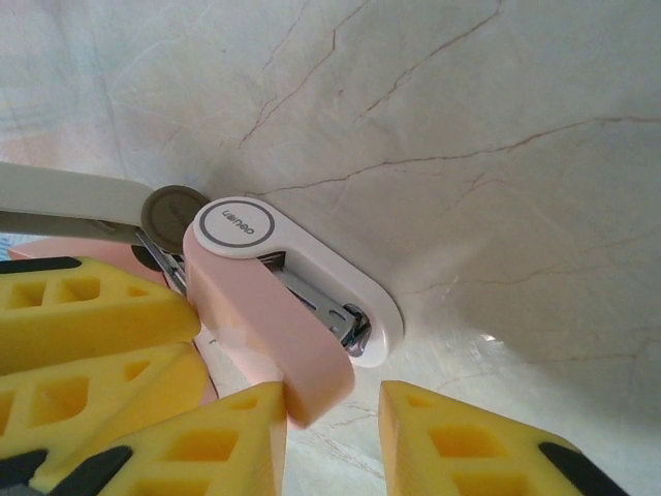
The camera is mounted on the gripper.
In the wrist image, what vertical offset does the round grey disc at pixel (170,217) have from the end effector's pointing axis? [cm] up by 2.1 cm
What does the arm have to do, in the gripper's frame, to bring its fingertips to the metal channel at pixel (325,310)? [cm] left by 0.2 cm, up by 1.1 cm and forward by 2.1 cm
How far to the left or right of where the gripper is pointing is the round grey disc at pixel (170,217)? [cm] left by 5.5 cm
